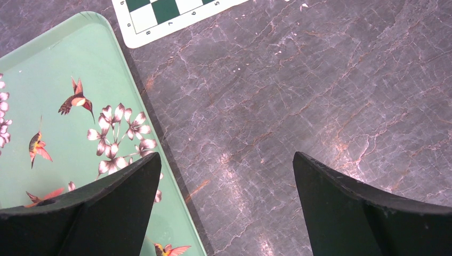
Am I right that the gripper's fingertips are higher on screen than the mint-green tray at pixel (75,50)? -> No.
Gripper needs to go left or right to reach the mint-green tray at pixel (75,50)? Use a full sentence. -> To grasp the mint-green tray at pixel (75,50), the jaws have to slide left.
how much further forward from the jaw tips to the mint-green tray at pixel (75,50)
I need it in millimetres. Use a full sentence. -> The forward distance from the fingertips along the gripper's axis to the mint-green tray at pixel (75,50) is 243 millimetres.
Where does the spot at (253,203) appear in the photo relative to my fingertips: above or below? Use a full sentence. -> In the photo, the spot at (253,203) is below the fingertips.
